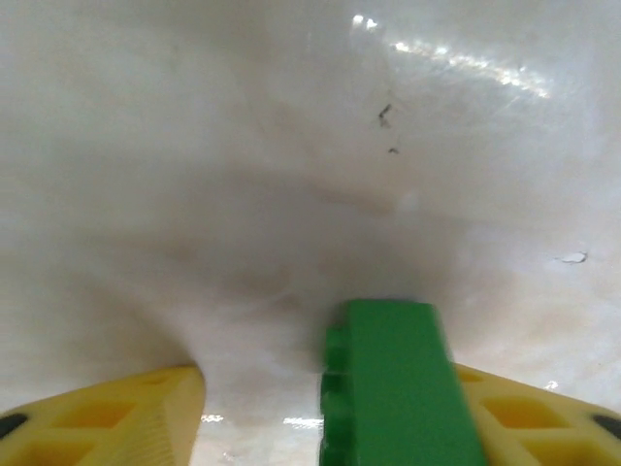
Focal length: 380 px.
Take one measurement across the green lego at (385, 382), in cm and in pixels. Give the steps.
Real size ≈ 2.6 cm
Endpoints: (321, 382), (459, 382)
Apparent size = 459 - 321 = 138 px
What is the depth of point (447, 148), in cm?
6.5
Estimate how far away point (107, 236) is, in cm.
6.7
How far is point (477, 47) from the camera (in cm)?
5.6
